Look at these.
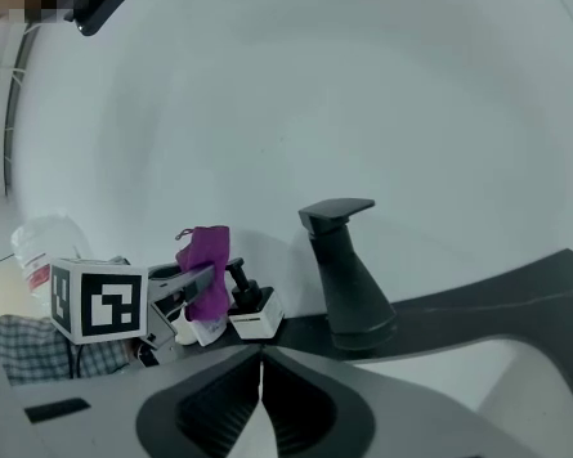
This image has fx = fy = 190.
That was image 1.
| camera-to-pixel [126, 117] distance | 30.6 cm |
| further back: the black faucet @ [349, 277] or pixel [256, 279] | Pixel [256, 279] |
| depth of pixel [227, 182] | 29.4 cm |
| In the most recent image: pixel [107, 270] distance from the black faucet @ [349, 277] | 20.7 cm |
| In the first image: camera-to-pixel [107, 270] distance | 11.3 cm |
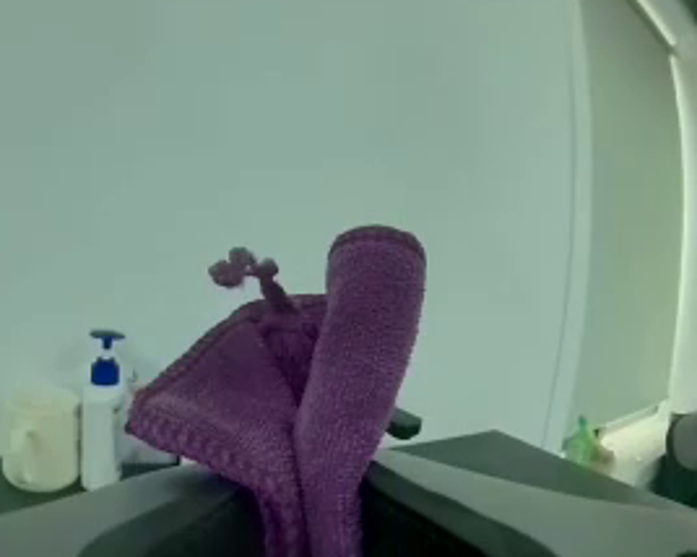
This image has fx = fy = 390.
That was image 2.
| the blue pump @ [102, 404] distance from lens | 37.1 cm |
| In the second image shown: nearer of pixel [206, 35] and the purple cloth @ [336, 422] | The purple cloth @ [336, 422] |
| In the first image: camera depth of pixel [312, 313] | 32.5 cm |
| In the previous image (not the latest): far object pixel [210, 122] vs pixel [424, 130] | Pixel [210, 122] |
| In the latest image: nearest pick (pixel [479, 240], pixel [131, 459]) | Pixel [131, 459] |
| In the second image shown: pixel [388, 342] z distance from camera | 9.9 cm |
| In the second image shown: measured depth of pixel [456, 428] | 75.7 cm |
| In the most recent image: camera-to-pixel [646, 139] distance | 164.7 cm |
